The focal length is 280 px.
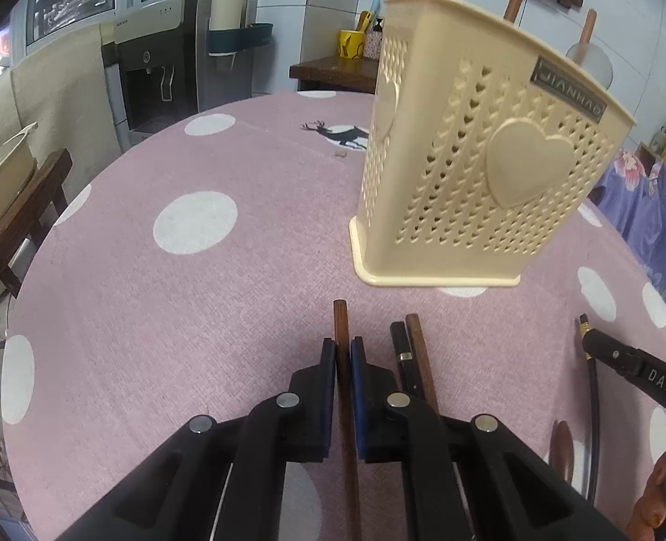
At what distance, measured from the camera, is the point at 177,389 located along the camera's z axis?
11.9 centimetres

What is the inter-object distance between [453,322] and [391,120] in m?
0.121

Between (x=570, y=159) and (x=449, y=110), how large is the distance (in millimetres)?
75

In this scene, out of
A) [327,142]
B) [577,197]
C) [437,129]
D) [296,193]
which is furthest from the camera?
[327,142]

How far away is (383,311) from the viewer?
0.530 ft

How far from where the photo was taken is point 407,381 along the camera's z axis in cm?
12.9

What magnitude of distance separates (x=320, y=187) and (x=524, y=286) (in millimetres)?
188

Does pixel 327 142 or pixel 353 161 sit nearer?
pixel 353 161

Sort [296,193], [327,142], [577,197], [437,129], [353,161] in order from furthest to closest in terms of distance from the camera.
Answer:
[327,142] → [353,161] → [296,193] → [577,197] → [437,129]

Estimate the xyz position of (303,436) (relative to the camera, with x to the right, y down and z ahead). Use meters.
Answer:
(-0.008, 0.044, 0.066)

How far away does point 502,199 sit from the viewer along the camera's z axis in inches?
4.70

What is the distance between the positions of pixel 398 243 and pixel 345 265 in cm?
4.4

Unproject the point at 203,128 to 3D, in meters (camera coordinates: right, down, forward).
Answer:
(-0.164, -0.179, 0.298)

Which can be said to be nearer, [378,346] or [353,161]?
[378,346]

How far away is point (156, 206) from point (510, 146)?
248mm

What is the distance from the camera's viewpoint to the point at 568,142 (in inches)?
3.43

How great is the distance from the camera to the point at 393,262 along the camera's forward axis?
0.160 metres

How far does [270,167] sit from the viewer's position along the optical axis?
0.246 m

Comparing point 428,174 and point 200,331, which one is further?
point 200,331

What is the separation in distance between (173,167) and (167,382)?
214 mm

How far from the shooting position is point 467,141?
0.314 ft

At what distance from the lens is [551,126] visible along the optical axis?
3.27 inches

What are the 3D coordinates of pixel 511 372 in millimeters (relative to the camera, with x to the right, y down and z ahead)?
(110, 63, 141)
